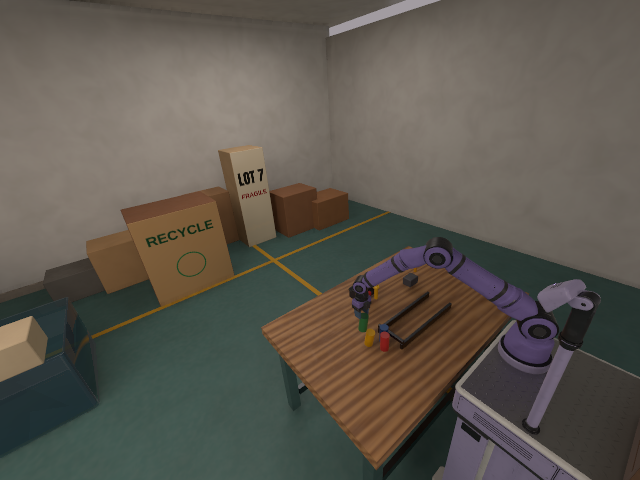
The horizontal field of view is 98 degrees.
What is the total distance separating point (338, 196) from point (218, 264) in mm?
2310

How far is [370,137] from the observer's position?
5067 millimetres

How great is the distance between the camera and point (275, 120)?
5.04 metres

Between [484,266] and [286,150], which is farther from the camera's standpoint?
[286,150]

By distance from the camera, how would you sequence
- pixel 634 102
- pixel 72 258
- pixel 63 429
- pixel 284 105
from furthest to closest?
pixel 284 105, pixel 72 258, pixel 634 102, pixel 63 429

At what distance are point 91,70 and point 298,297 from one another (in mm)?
3721

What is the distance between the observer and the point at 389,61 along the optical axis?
14.076ft

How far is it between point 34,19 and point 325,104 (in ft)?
13.48

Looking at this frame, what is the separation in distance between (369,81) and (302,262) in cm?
327.2

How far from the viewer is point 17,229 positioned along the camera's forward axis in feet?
11.26

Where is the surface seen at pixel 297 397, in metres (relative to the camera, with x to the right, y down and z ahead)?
(-0.162, 1.132, 2.004)

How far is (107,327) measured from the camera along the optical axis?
2969 millimetres

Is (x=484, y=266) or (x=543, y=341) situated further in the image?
(x=484, y=266)

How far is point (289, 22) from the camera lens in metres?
4.65

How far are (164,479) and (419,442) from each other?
1.60m

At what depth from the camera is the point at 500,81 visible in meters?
3.28

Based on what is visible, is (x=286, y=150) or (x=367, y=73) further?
(x=286, y=150)

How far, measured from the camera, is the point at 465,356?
1455mm

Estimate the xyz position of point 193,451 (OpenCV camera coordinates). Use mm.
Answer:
(-833, 1393, 1837)

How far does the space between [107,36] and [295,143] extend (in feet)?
9.83

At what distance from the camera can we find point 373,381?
4.477ft

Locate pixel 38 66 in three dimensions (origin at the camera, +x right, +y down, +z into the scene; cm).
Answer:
(-315.2, -194.3, 312.2)

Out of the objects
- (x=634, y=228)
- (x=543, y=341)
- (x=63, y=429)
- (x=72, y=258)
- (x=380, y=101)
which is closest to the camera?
(x=543, y=341)
